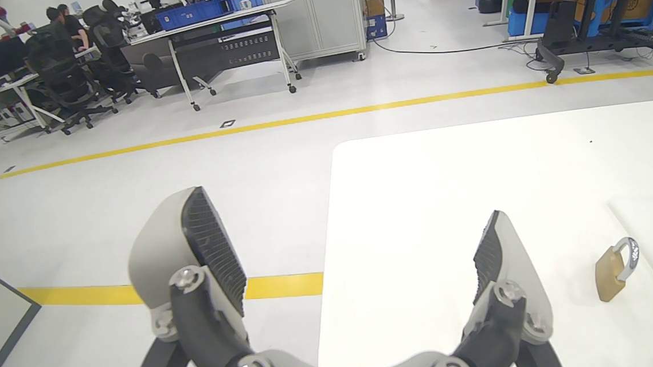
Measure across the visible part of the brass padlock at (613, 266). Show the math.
True size ≈ 3.2 cm
Edge pixels: (601, 256), (628, 278)
Size in the image = √((628 − 601)² + (278 − 256)²) = 35 px
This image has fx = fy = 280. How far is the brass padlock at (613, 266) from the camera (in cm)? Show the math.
Distance from the camera = focal length × true size ÷ size in the image = 280 × 3.2 ÷ 35 = 25.6 cm
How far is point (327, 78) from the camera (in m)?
2.707
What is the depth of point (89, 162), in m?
2.306
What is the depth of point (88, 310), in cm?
121.6
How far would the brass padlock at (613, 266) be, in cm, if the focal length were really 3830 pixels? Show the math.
Distance from the camera = focal length × true size ÷ size in the image = 3830 × 3.2 ÷ 35 = 350.2 cm
